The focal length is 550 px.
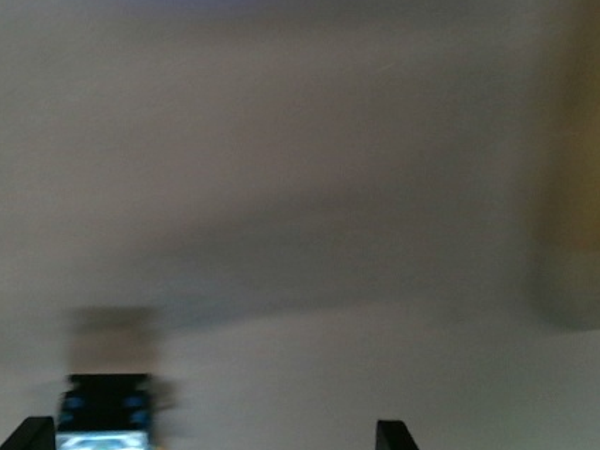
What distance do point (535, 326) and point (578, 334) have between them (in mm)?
21

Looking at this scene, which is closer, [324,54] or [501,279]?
[324,54]

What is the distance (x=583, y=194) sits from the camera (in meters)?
0.20

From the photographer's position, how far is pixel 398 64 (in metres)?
0.16

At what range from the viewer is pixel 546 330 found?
23.1cm

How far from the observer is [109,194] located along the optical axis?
17.1 cm

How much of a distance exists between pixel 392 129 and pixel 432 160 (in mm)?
18

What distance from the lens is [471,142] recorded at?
0.590ft

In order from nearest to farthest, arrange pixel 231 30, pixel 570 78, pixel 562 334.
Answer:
pixel 231 30, pixel 570 78, pixel 562 334

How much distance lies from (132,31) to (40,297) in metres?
0.10

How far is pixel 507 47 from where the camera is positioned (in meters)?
0.17

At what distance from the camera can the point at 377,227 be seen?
0.631 ft

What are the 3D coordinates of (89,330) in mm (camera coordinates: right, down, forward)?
(-79, 40, 199)

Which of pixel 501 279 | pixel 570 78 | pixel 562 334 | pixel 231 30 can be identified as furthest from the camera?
pixel 562 334

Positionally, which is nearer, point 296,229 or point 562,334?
point 296,229

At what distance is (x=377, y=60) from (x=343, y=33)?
0.01m

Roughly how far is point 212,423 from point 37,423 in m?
0.11

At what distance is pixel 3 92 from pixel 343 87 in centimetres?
9.8

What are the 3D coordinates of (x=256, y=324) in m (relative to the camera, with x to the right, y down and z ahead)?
(-0.017, 0.038, 0.209)

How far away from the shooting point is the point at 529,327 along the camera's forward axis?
22.9cm

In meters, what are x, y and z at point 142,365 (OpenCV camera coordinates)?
(-0.063, 0.056, 0.213)

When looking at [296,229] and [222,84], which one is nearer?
[222,84]

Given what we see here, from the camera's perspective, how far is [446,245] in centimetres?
20.1
